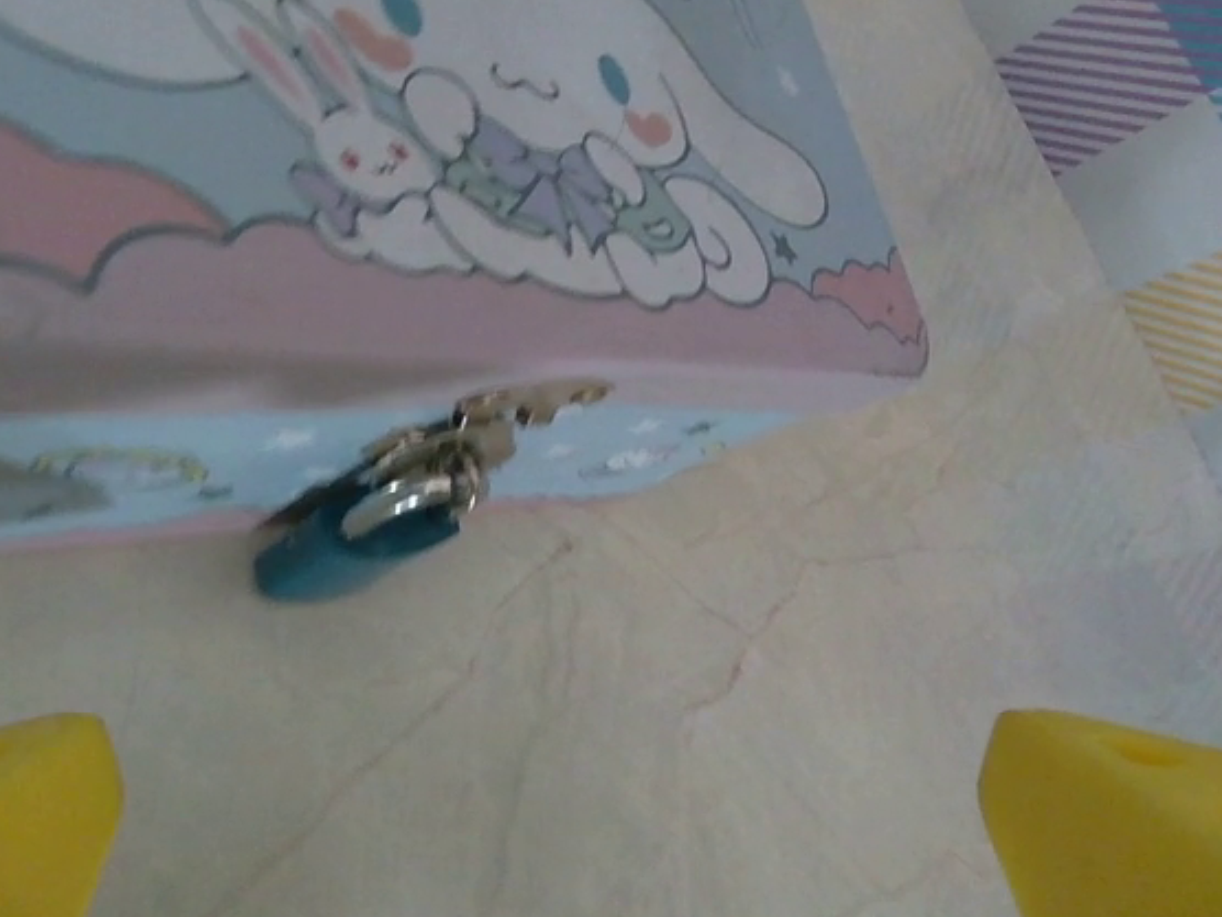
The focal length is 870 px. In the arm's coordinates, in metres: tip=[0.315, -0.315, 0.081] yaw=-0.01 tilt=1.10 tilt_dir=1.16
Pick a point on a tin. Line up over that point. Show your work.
Tin: pixel (293, 168)
Going straight down, the gripper lands at: (313, 807)
Error right in the picture ≈ -0.043 m
Error up in the picture ≈ 0.048 m
Picture right, in the arm's axes = (cos(yaw), sin(yaw)) = (cos(-0.01), sin(-0.01)) = (1.000, -0.010)
Picture up, in the arm's axes = (-sin(yaw), cos(yaw)) = (0.010, 1.000)
Move = error right · picture right + error up · picture up = -0.043 · (1.000, -0.010) + 0.048 · (0.010, 1.000) = (-0.043, 0.048) m
Target = tip + move = (0.315, -0.315) + (-0.043, 0.048) = (0.272, -0.267) m
Distance to move = √((-0.043)² + 0.048²) = 0.064 m
Already lined up (within 0.02 m)? 0.064 ≥ 0.02, so no
